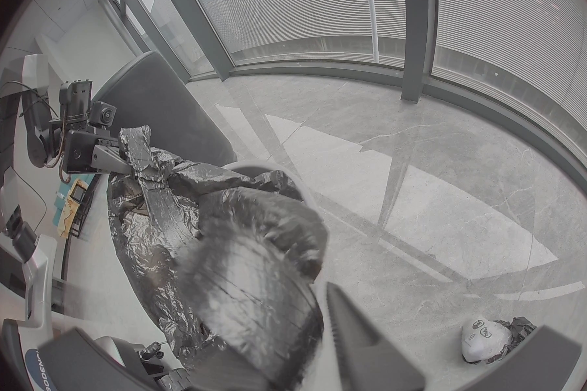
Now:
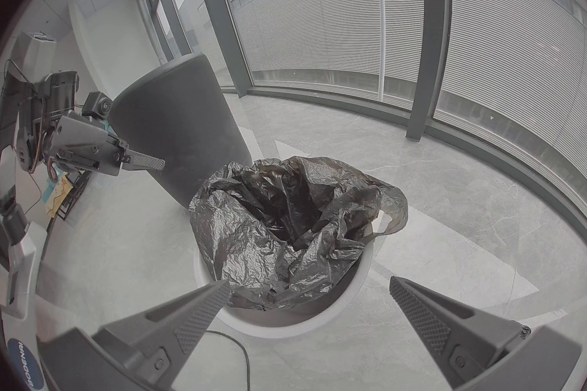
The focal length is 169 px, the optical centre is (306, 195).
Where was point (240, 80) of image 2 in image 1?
[220, 64]
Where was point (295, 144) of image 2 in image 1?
[279, 122]
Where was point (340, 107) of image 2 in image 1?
[326, 75]
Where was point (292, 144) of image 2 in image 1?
[276, 122]
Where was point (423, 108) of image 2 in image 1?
[417, 67]
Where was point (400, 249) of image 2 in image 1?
[396, 235]
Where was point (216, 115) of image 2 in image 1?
[178, 112]
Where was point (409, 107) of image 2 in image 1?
[404, 66]
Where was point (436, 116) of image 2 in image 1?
[434, 74]
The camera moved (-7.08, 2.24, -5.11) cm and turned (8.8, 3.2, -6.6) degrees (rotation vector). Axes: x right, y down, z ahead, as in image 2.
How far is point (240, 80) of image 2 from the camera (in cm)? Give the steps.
In image 1: (220, 64)
Lens distortion: too large to triangulate
Estimated depth: about 127.6 cm
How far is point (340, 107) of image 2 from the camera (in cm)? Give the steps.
In image 1: (326, 75)
Lens distortion: too large to triangulate
Estimated depth: about 86.6 cm
